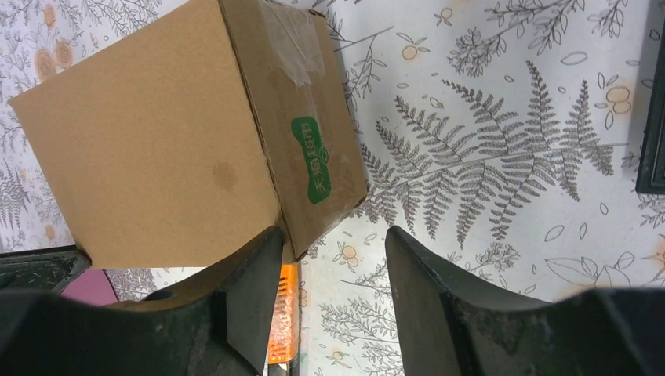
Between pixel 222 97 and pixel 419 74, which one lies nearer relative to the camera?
pixel 222 97

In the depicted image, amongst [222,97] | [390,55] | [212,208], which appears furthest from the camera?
[390,55]

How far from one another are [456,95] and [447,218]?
2.91 inches

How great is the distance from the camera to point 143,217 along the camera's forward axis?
0.185 meters

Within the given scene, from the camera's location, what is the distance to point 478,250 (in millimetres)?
208

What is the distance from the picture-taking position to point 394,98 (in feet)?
0.689

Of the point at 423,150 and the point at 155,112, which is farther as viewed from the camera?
the point at 423,150

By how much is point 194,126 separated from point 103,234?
0.113 metres

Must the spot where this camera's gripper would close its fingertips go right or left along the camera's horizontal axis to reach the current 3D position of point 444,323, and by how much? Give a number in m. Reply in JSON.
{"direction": "right", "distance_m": 0.023}

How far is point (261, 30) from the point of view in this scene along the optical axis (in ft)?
0.487

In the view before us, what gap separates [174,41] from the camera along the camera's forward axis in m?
0.144

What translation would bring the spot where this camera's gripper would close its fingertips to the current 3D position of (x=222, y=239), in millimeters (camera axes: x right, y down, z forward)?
(-55, 5, 16)

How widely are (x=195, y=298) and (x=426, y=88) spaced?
0.175 m

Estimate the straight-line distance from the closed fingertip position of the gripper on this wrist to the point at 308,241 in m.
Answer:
0.016

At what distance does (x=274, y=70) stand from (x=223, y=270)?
96 mm

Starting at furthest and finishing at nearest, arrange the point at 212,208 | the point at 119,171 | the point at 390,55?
the point at 390,55 → the point at 119,171 → the point at 212,208

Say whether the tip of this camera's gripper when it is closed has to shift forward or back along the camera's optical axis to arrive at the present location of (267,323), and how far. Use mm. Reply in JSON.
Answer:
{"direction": "back", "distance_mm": 33}

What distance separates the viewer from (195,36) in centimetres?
13.9

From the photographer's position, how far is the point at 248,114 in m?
0.138

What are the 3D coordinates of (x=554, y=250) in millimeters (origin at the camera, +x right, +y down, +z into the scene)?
(124, 33, 190)

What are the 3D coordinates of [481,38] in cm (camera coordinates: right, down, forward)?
(7.9, -8.3, 18.3)

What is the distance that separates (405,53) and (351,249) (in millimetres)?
136

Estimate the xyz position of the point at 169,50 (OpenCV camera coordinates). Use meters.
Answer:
(-0.072, -0.062, 0.147)

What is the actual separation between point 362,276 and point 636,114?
182 mm

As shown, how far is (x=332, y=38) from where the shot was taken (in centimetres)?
21.8

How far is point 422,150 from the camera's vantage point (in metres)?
0.210

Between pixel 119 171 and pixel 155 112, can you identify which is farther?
pixel 119 171
